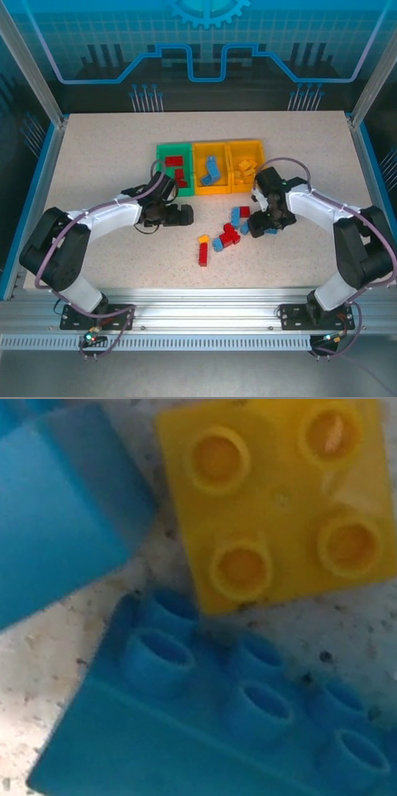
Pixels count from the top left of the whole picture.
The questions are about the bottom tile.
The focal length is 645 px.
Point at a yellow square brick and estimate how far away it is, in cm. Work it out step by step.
Pixel: (278, 485)
Endpoints: (176, 517), (387, 469)
Apparent span = √((387 − 176)² + (517 − 469)²) = 216 px
Actual span ≈ 3.1 cm
Distance from the camera = focal length × actual span / apparent span = 645 × 3.1 / 216 = 9.3 cm
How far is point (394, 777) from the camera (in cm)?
10.0
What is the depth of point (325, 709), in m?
0.102
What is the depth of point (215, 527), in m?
0.095
